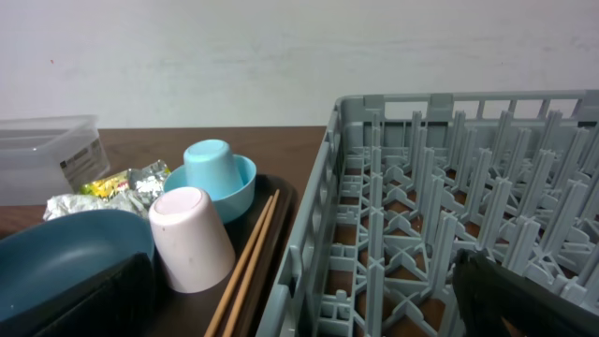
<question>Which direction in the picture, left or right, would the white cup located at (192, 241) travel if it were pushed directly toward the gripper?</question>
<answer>right</answer>
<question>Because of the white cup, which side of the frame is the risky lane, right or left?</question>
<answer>left</answer>
